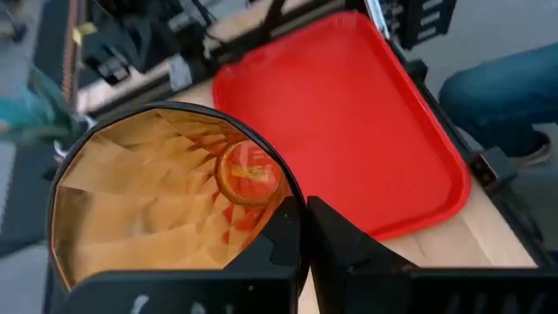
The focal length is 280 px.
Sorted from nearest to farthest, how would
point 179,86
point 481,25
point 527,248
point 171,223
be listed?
1. point 171,223
2. point 527,248
3. point 179,86
4. point 481,25

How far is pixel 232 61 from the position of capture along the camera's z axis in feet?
2.053

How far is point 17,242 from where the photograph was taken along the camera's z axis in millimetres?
1827

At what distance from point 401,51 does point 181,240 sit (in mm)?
498

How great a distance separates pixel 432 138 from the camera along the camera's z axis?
433 millimetres

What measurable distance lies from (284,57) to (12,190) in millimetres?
2490

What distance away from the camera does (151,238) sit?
13.0 centimetres

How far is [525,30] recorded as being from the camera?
107.9 centimetres

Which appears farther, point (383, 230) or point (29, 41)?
point (29, 41)

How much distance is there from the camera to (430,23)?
0.569m

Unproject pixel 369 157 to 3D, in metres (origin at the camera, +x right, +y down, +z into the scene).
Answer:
(0.144, -0.004, 0.461)

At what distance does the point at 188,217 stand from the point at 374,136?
1.303 ft

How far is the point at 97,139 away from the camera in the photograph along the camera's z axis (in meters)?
0.115

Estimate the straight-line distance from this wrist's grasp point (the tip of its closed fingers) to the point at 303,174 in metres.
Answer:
0.377

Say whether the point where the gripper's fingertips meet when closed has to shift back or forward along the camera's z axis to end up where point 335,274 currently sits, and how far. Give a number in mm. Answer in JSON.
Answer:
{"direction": "back", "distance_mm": 39}

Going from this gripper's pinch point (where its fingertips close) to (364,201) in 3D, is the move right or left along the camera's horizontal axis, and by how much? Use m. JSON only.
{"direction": "right", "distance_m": 0.119}

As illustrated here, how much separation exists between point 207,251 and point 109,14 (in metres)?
0.407

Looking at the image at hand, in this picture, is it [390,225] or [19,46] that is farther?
[19,46]

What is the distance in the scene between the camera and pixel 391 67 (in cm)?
49.2

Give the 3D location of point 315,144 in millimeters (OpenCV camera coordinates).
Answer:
(60, -27, 502)

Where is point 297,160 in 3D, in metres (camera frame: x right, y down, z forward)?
(0.029, 0.002, 0.499)

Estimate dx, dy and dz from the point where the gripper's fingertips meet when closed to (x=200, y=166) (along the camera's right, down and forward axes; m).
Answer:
(-0.050, -0.016, 0.030)

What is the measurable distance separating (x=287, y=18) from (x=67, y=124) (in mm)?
502

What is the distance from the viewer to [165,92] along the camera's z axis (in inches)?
26.21

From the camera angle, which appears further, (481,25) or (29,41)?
(29,41)

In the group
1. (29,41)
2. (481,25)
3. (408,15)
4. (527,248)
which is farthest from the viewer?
(29,41)

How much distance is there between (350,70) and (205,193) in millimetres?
471
